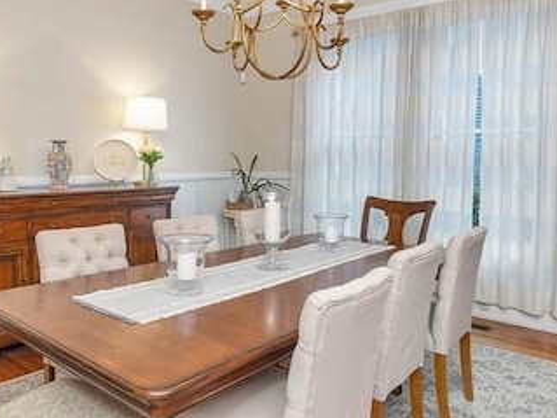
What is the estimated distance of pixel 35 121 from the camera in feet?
10.9

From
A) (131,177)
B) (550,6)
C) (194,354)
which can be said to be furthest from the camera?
(131,177)

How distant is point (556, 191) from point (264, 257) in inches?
85.0

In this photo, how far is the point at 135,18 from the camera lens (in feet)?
12.8

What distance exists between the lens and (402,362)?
1.79 metres

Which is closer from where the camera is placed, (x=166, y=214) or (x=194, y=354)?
(x=194, y=354)

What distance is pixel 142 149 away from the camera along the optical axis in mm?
4043

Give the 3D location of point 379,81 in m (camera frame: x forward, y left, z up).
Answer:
(4.01, -0.83, 1.06)

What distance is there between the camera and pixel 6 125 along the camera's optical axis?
3.16 m

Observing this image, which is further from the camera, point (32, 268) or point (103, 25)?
point (103, 25)

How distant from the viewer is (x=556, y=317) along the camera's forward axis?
3.41 metres

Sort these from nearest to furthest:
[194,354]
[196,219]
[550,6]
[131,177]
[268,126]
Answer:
[194,354] < [196,219] < [550,6] < [131,177] < [268,126]

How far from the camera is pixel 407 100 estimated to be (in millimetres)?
3850

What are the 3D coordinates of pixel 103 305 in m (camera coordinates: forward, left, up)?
(1.61, 0.58, -0.32)

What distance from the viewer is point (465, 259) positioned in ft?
6.97

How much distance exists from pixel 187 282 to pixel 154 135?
265 cm

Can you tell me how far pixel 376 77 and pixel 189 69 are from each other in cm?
168

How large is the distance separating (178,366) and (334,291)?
0.42m

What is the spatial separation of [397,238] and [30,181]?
2.51m

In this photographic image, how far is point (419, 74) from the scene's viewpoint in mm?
3792

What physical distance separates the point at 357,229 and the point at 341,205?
0.25 meters

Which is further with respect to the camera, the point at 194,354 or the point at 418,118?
the point at 418,118

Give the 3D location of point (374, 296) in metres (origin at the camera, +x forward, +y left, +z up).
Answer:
(1.34, -0.26, -0.23)
